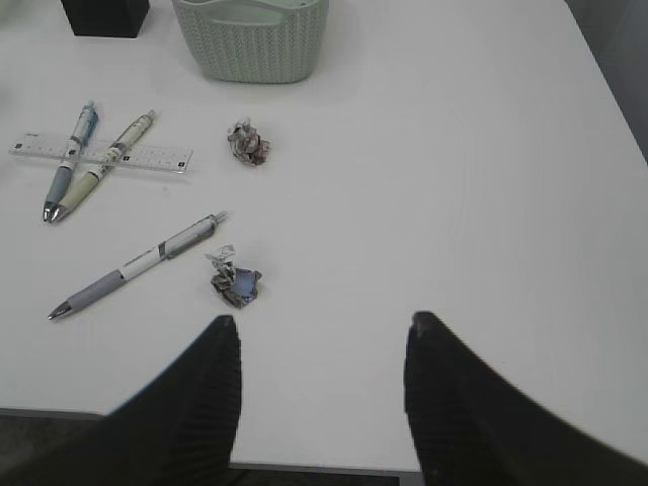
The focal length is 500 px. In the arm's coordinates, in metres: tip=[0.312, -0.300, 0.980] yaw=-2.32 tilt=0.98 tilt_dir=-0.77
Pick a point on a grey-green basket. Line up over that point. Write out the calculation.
Grey-green basket: pixel (244, 41)
Going straight down, the gripper lands at: (305, 453)
Offset right in the picture ≈ -0.059 m
Offset up in the picture ≈ 0.357 m
Picture right, in the arm's axes = (cos(yaw), sin(yaw)) = (cos(-2.32), sin(-2.32)) = (-0.681, -0.732)
Picture up, in the arm's axes = (-sin(yaw), cos(yaw)) = (0.732, -0.681)
Move = offset right × picture right + offset up × picture up = -0.059 × (-0.681, -0.732) + 0.357 × (0.732, -0.681) = (0.302, -0.200) m
Goal = tip + move = (0.312, -0.300) + (0.302, -0.200) = (0.614, -0.500) m
Distance to move = √(0.302² + (-0.200)²) = 0.362 m
Lined up to begin with (within 0.02 m)? 0.362 ≥ 0.02, so no
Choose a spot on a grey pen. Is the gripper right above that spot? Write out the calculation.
Grey pen: pixel (88, 118)
Going straight down, the gripper lands at: (305, 453)
Offset right in the picture ≈ -0.208 m
Offset up in the picture ≈ 0.298 m
Picture right, in the arm's axes = (cos(yaw), sin(yaw)) = (cos(-2.32), sin(-2.32)) = (-0.681, -0.732)
Picture up, in the arm's axes = (-sin(yaw), cos(yaw)) = (0.732, -0.681)
Move = offset right × picture right + offset up × picture up = -0.208 × (-0.681, -0.732) + 0.298 × (0.732, -0.681) = (0.360, -0.051) m
Goal = tip + move = (0.312, -0.300) + (0.360, -0.051) = (0.672, -0.351) m
Distance to move = √(0.360² + (-0.051)²) = 0.364 m
Lined up (within 0.02 m)? 0.364 ≥ 0.02, so no
